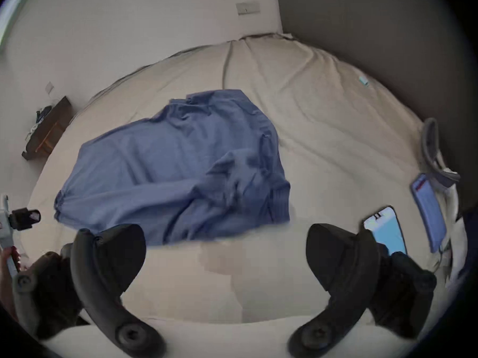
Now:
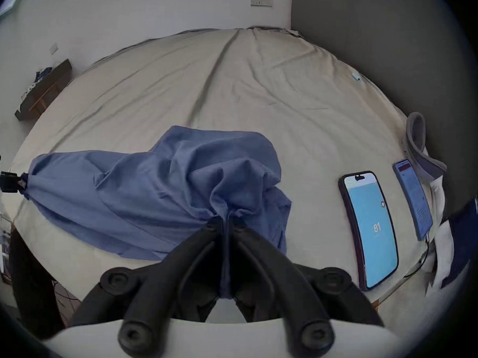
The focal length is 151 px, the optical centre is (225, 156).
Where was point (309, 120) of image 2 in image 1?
[329, 161]
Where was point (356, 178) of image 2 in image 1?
[376, 218]
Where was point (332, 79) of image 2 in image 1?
[342, 93]
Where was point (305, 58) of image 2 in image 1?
[309, 70]
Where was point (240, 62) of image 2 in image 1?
[244, 90]
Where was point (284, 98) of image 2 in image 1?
[300, 135]
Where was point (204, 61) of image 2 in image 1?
hidden
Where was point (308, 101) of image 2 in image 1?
[325, 133]
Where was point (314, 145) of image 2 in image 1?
[337, 192]
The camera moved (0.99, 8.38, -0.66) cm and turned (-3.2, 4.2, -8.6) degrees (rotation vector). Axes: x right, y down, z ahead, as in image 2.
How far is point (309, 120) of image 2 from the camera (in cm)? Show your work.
Same point in image 1: (329, 161)
Lens distortion: too large to triangulate
Depth by eye ≈ 23.7 cm
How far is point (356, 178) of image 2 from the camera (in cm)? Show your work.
Same point in image 1: (376, 218)
Lens distortion: too large to triangulate
Depth by eye ≈ 16.0 cm
